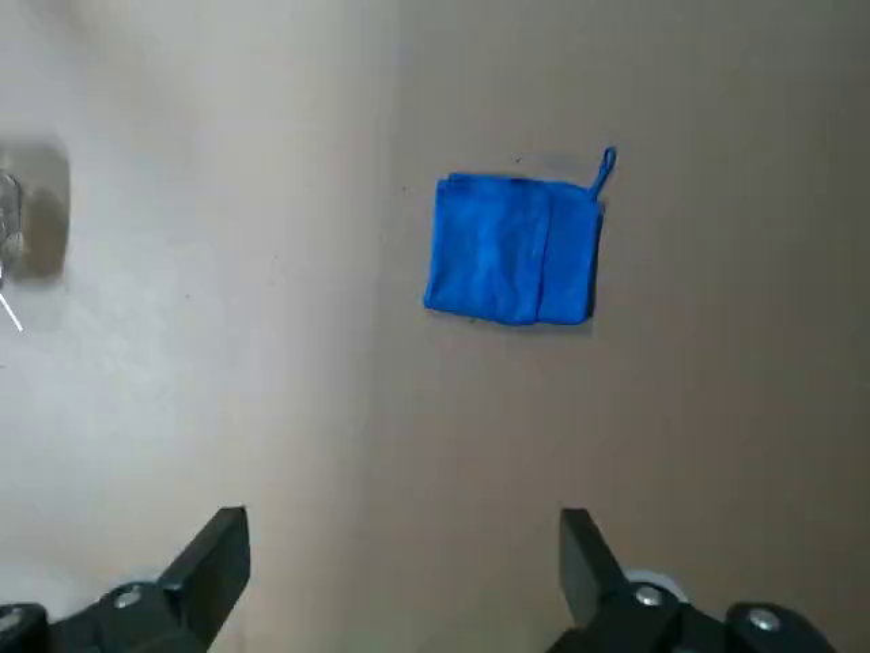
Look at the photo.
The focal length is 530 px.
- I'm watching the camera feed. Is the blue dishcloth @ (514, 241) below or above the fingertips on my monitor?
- above
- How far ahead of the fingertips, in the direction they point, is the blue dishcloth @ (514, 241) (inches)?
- 16.3 inches
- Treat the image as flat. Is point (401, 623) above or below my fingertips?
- below
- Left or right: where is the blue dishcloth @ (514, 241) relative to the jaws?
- right
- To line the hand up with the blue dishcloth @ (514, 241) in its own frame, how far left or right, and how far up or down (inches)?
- 3.5 inches to the right; 3.9 inches up
